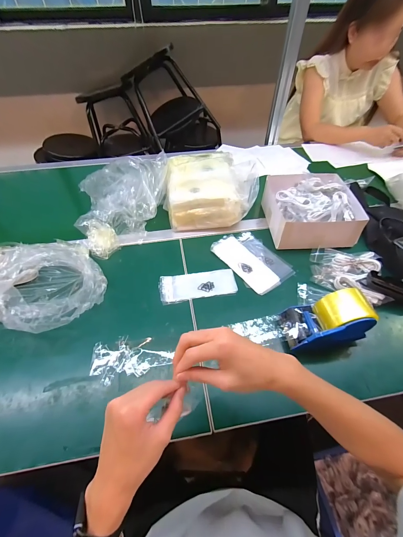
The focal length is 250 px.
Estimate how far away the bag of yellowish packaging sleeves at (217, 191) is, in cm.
71.4
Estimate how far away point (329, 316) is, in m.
0.430
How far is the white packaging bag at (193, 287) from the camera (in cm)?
57.6
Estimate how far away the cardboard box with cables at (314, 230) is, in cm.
67.3
